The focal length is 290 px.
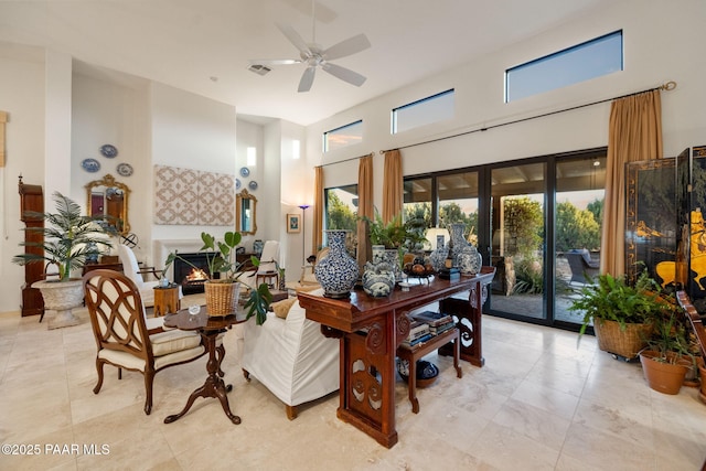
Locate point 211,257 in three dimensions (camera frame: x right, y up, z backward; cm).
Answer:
(-296, -46, -614)

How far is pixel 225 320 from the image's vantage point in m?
2.01

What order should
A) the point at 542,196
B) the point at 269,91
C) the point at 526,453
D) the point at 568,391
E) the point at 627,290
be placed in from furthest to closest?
the point at 269,91
the point at 542,196
the point at 627,290
the point at 568,391
the point at 526,453

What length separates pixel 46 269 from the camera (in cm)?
446

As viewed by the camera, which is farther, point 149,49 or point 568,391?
point 149,49

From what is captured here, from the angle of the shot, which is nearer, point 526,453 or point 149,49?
point 526,453

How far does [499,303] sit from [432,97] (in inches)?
145

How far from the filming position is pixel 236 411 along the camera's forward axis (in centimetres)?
212

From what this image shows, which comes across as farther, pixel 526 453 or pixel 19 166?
pixel 19 166

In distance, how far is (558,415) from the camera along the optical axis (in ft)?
6.84

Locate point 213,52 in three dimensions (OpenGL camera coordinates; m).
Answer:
(-2.15, 2.83, -4.54)

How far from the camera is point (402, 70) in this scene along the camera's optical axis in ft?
16.2

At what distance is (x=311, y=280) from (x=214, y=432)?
4195 millimetres

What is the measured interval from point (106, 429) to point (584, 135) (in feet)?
17.9

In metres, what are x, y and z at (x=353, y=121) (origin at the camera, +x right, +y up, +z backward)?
(0.01, 2.52, -6.52)

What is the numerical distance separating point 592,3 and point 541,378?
4241 millimetres

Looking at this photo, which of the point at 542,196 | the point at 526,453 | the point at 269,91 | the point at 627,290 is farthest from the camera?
the point at 269,91

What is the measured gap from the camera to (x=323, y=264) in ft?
5.64

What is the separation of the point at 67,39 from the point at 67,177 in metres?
1.99

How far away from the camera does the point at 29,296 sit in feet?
14.5

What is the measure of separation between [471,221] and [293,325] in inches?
146

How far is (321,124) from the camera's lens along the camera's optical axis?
7293 mm

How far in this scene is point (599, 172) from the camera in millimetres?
3715
